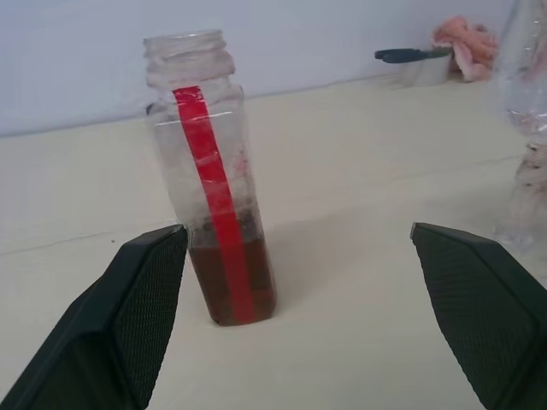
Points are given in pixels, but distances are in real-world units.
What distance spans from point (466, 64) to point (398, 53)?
107 millimetres

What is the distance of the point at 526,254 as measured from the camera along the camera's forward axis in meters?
0.216

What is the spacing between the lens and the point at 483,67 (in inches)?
21.45

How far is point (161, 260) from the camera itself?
0.080 metres

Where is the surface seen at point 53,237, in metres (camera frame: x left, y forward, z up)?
(0.195, 0.295, -0.028)

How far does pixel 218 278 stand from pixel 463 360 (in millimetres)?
133

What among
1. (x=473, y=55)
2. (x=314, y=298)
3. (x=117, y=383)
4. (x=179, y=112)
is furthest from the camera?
(x=473, y=55)

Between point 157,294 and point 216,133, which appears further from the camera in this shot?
point 216,133

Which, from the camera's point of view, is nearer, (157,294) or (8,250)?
(157,294)

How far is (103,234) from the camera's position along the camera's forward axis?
293 mm

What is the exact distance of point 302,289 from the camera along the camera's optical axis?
216mm

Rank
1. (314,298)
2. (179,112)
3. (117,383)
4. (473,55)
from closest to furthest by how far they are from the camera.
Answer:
(117,383) < (179,112) < (314,298) < (473,55)

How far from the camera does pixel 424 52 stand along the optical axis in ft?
1.779

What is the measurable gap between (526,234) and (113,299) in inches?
9.95

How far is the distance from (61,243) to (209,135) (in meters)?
0.214

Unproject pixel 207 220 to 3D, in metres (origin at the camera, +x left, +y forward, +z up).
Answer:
(0.034, 0.173, -0.007)

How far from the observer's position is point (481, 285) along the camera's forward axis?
70 mm

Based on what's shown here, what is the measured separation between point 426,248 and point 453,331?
0.93 inches

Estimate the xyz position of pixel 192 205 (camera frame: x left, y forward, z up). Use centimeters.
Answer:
(4.1, 17.0, 0.1)

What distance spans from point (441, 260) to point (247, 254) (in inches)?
4.47

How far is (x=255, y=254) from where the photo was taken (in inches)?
7.33

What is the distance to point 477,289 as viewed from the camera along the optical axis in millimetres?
71

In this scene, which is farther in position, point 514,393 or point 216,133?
point 216,133
